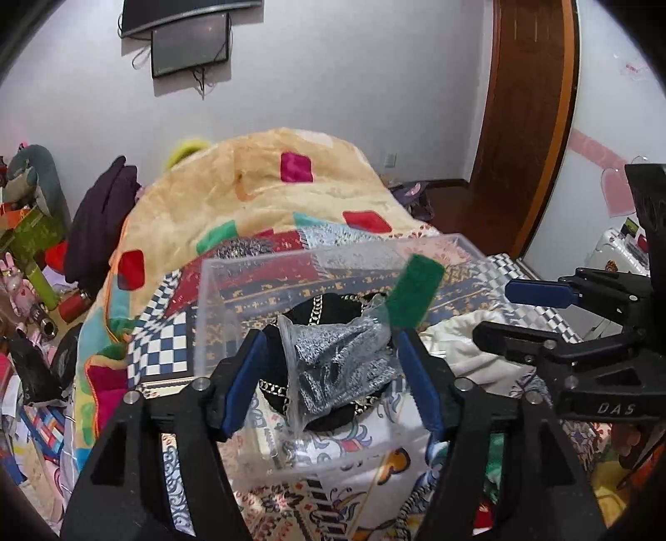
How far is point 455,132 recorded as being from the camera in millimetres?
1698

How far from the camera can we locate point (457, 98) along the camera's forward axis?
148.3cm

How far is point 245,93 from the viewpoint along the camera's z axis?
105.2 centimetres

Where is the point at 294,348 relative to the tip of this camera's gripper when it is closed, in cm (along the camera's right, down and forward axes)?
(-2.2, 1.1, 1.1)

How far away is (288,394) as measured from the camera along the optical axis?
142 millimetres

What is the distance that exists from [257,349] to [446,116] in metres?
2.102

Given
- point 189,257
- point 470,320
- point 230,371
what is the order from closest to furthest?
1. point 230,371
2. point 470,320
3. point 189,257

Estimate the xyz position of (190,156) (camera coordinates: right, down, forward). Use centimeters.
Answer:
(-39.8, -31.3, 58.4)

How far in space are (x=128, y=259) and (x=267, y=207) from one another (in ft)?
1.088

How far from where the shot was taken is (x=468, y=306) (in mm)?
266

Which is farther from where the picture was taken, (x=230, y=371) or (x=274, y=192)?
(x=274, y=192)

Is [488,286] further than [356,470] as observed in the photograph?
Yes

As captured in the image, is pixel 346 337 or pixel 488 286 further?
pixel 488 286

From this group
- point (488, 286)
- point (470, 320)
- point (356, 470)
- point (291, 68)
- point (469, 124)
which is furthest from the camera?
point (469, 124)

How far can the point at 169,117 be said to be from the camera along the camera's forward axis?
953mm

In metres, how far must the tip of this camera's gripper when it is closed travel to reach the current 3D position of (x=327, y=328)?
0.022

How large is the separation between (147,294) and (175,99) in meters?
1.135

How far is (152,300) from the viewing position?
11.26 inches

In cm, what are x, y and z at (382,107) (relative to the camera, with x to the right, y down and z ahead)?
(31.5, -103.3, 138.8)

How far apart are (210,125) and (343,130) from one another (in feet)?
2.571

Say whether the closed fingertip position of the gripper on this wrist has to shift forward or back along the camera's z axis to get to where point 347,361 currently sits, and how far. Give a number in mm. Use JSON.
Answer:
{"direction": "forward", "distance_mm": 22}

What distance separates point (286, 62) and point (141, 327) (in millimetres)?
1396

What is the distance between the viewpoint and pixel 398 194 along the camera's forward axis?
1.366m

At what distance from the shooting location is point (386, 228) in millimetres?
519

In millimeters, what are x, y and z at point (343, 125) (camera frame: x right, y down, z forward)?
(61, -876, 1388)

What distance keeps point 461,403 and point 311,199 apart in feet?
1.715

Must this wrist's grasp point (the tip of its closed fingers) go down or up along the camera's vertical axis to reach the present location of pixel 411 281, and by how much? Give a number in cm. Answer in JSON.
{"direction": "up", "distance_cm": 2.6}
